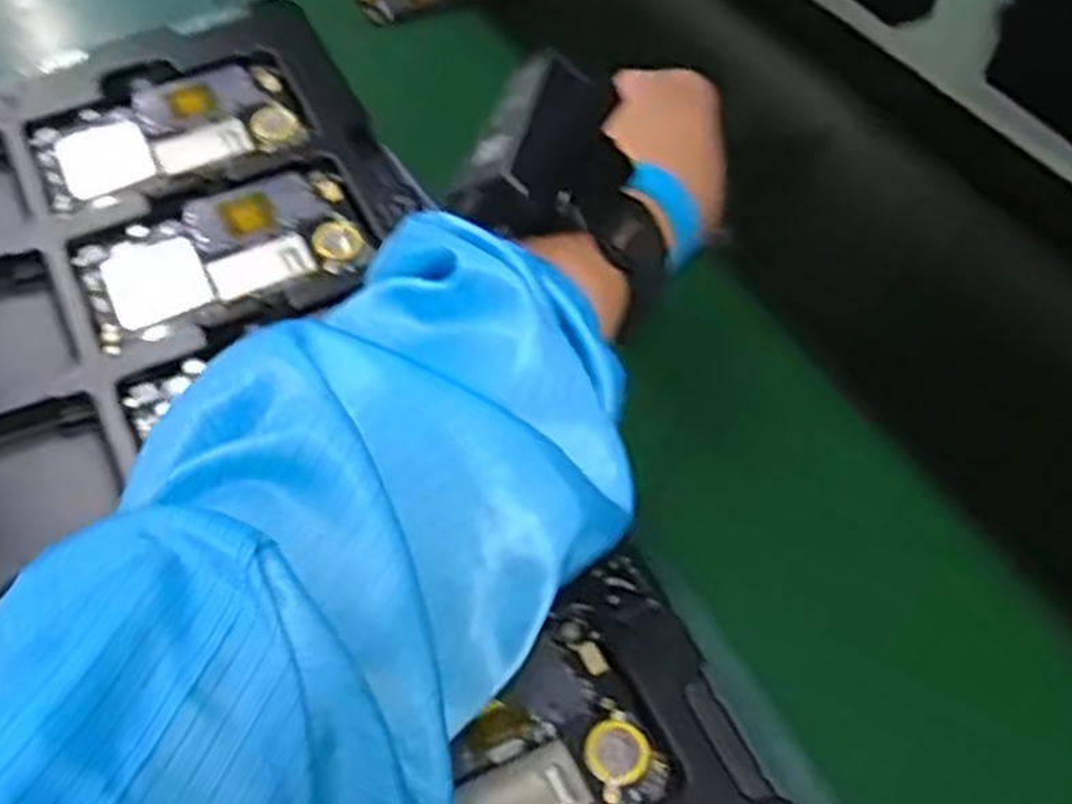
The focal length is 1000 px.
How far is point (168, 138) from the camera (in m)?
0.486
